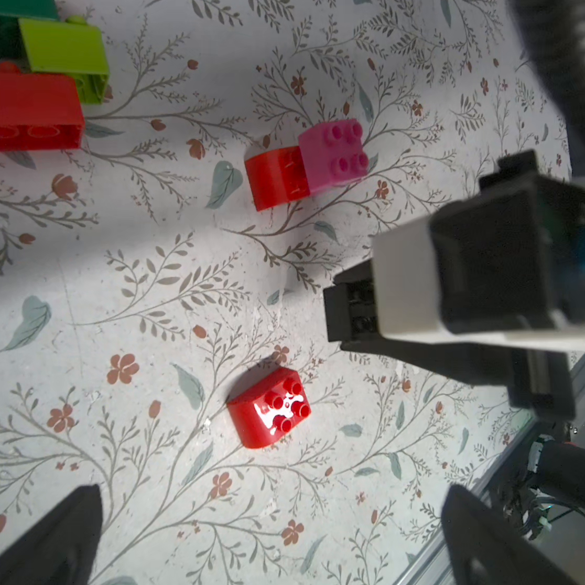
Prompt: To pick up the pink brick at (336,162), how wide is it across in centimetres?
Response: About 3.5 centimeters across.

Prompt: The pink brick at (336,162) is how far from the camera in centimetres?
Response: The pink brick at (336,162) sits about 19.5 centimeters away.

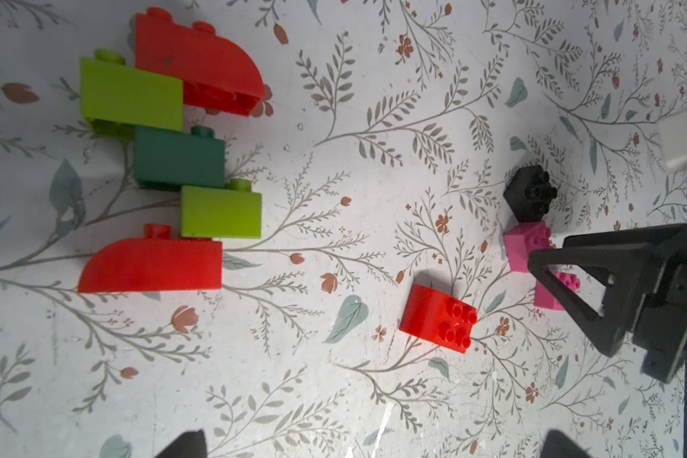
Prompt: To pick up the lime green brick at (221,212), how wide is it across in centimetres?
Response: About 1.9 centimeters across.

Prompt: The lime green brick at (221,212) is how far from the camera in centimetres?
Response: The lime green brick at (221,212) sits about 14.5 centimeters away.

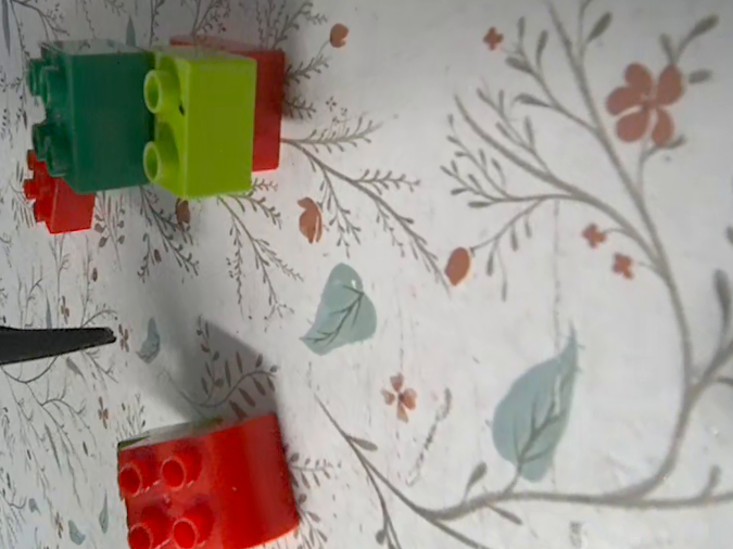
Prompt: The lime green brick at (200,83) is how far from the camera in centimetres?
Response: The lime green brick at (200,83) sits about 17.0 centimeters away.

